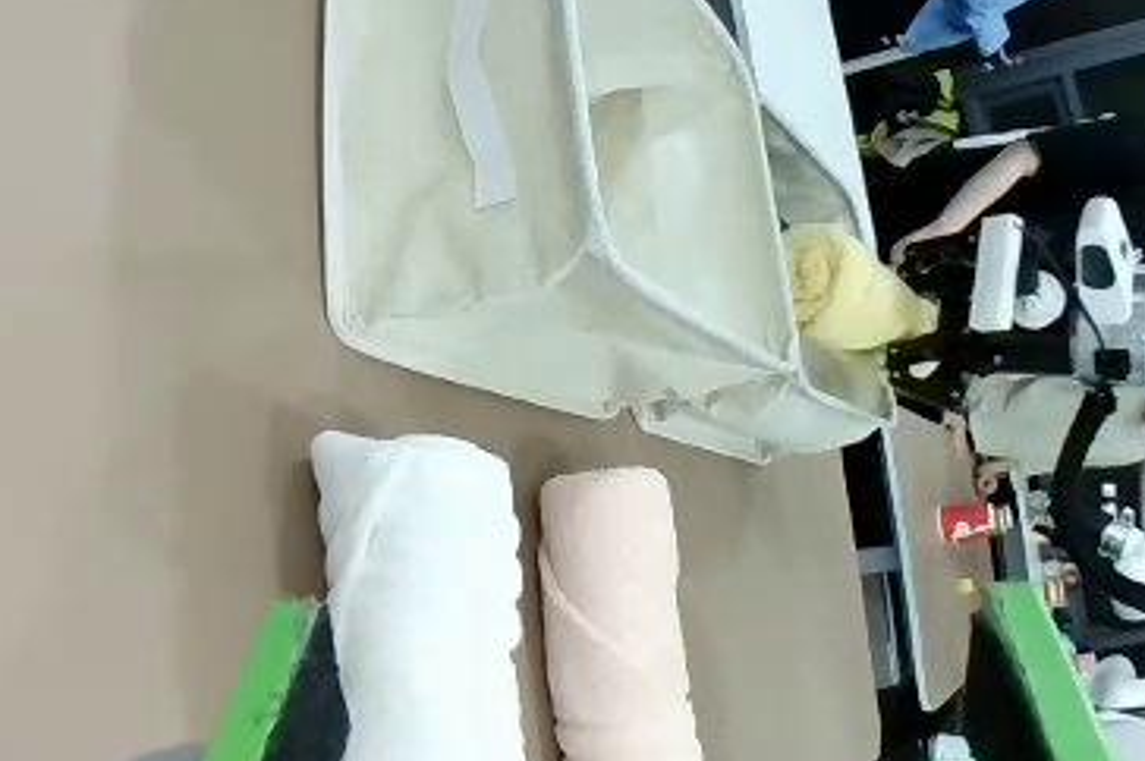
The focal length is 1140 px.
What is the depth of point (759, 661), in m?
0.863
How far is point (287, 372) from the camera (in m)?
0.451
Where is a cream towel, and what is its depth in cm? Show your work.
Location: (618, 668)
Endpoints: (545, 682), (686, 665)
Size in pixels = √((686 − 545)² + (682 − 665)²) = 142 px
True size ≈ 7.4 cm
Distance from the camera = focal length × true size ÷ size in pixels = 1140 × 7.4 ÷ 142 = 59.4 cm
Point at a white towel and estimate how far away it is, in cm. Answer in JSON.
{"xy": [426, 699], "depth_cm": 38.8}
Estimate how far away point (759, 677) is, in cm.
85.4
